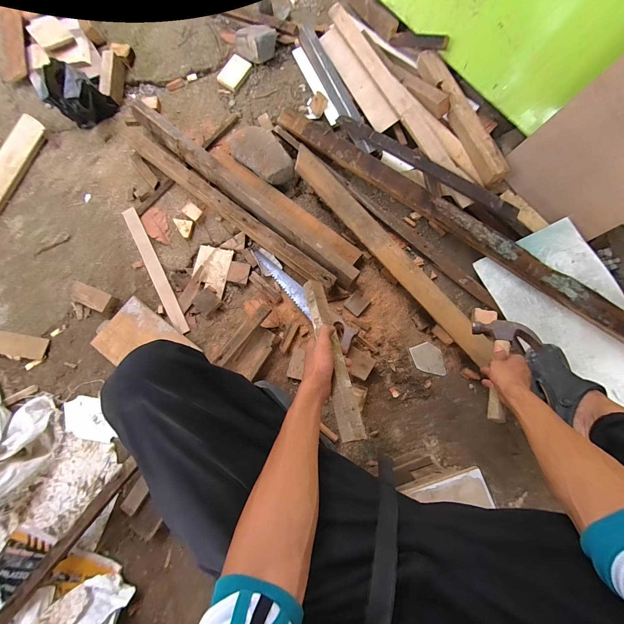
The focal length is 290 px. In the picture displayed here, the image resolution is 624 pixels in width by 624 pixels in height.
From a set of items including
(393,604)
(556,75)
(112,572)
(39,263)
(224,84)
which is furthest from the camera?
(224,84)

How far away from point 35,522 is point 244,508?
2.558 ft

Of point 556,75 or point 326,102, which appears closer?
point 556,75

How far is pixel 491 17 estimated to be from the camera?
81.9 centimetres

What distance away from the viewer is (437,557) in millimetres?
340

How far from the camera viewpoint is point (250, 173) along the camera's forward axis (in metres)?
0.890

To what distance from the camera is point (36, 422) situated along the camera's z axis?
0.723 meters

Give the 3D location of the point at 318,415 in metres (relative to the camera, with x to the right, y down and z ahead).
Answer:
(0.009, 0.148, 0.420)

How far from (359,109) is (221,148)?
46.8 centimetres

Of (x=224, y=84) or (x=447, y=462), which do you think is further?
(x=224, y=84)

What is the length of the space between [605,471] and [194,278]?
900 mm

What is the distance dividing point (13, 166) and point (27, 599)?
1.205 m

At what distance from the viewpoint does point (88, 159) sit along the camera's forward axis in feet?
3.187

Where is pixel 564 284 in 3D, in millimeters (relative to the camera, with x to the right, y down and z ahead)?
(642, -70, 746)

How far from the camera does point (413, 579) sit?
309mm

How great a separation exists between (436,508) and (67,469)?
865 millimetres

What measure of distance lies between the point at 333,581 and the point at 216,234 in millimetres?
839

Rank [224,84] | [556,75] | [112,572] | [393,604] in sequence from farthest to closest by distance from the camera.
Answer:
[224,84] > [556,75] > [112,572] > [393,604]

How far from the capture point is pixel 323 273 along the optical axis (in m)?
0.794

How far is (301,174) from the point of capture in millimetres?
872

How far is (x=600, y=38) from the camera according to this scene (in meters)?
0.693

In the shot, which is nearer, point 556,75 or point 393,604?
point 393,604

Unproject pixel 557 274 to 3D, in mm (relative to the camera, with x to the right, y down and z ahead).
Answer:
(631, -96, 753)
